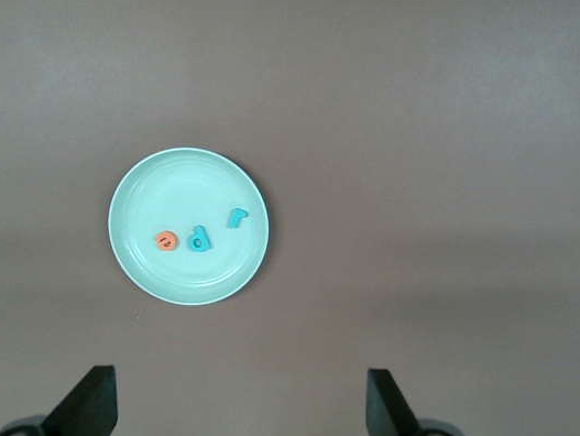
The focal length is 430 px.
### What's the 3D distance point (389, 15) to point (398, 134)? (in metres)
Around 0.138 m, point to point.

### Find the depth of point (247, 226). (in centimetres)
53.8 cm from the camera.

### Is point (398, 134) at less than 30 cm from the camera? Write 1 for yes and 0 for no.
0

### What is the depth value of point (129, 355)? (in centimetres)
57.9 cm from the camera.

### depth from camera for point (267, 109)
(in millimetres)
It's 520 mm away.

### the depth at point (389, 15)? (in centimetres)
Roughly 50.1 cm from the viewpoint.

